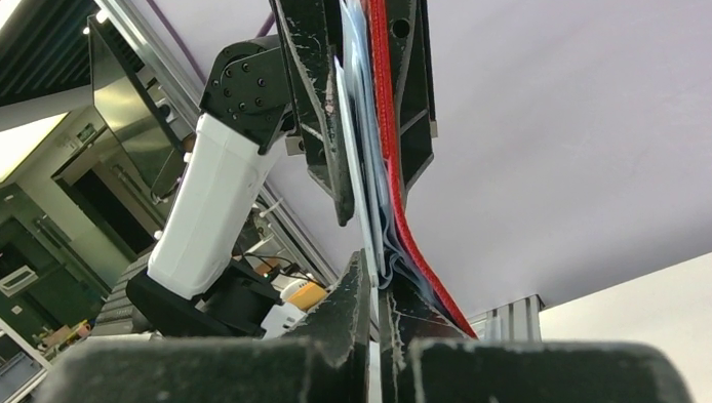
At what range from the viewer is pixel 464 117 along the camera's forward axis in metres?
0.61

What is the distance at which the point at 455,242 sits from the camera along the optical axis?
0.70 metres

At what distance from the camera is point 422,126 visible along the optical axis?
0.694 ft

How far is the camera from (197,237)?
0.38 meters

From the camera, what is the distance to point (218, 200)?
14.40 inches

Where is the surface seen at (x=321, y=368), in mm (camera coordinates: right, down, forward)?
(-3, 15, 39)

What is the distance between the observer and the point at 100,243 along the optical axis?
4.79 meters

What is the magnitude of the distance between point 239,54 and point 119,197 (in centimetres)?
517.7

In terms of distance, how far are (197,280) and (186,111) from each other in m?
0.40

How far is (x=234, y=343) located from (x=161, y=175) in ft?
2.43

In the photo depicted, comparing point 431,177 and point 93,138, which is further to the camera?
point 93,138

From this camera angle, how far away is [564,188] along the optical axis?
61.5 cm

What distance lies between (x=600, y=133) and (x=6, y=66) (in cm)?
410.7

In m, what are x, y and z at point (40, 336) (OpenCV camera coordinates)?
(-2.947, 1.271, 4.264)

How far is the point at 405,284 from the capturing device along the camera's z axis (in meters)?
0.11

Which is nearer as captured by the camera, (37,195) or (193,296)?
(193,296)

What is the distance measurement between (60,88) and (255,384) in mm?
4990

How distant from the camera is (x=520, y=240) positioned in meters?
0.67

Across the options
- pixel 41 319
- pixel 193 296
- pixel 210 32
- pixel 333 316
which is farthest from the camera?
pixel 41 319

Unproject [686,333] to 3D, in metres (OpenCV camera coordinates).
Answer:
(0.378, 0.151, 0.478)

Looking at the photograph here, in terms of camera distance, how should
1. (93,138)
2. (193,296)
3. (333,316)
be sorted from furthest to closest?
(93,138) → (193,296) → (333,316)

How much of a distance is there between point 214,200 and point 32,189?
5.16 m

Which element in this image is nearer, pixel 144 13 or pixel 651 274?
pixel 651 274
